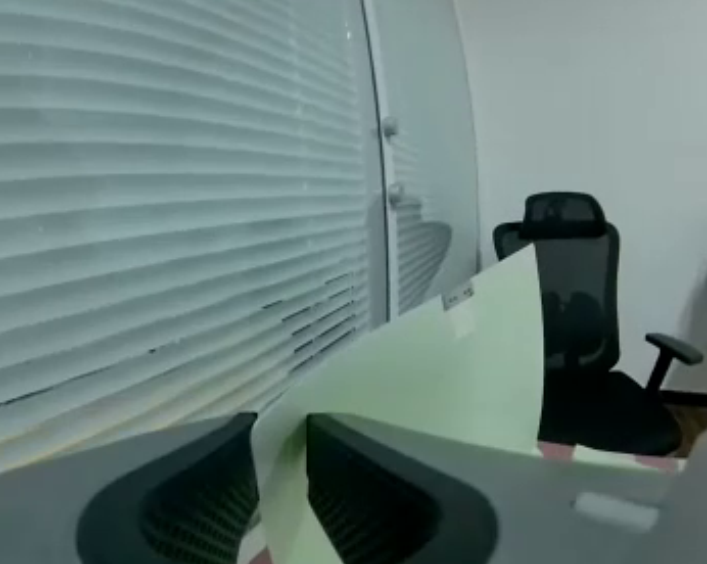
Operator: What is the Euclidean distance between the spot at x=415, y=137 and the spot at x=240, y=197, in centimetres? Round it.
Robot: Straight line: 49 centimetres.
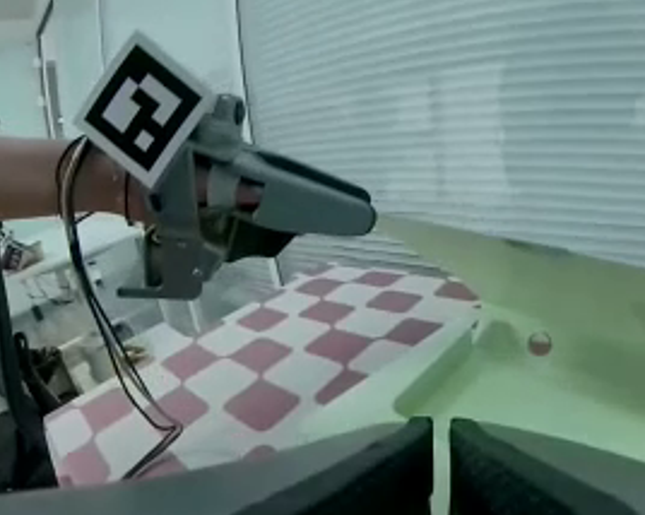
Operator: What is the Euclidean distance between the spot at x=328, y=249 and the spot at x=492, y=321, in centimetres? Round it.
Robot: Straight line: 56 centimetres.
